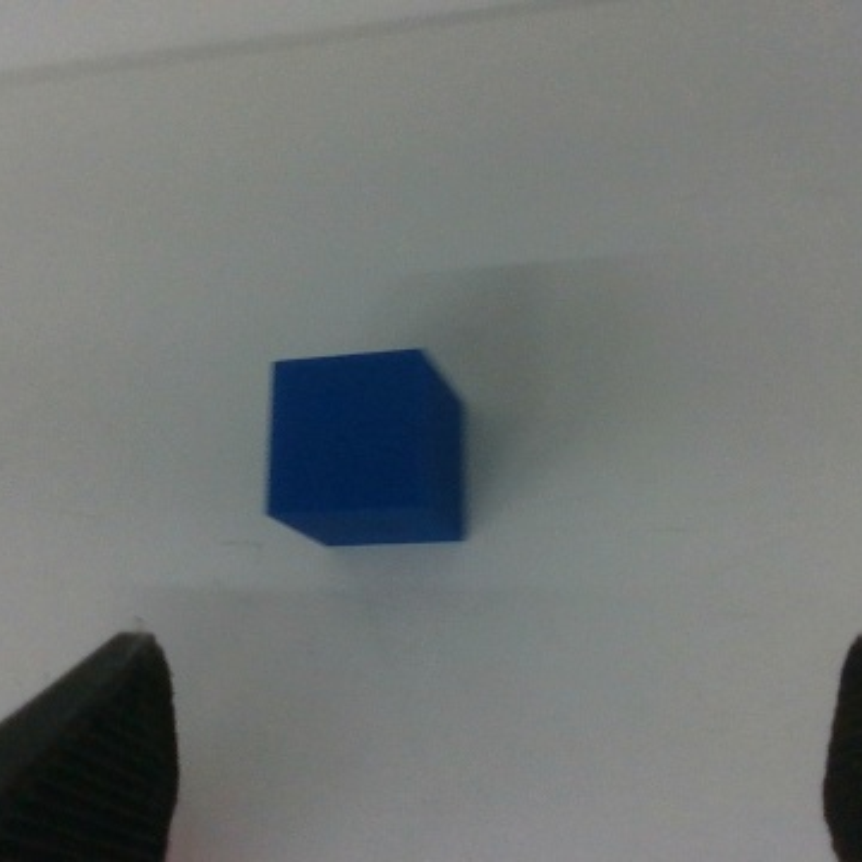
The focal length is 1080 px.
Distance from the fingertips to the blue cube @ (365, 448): 0.207 m.
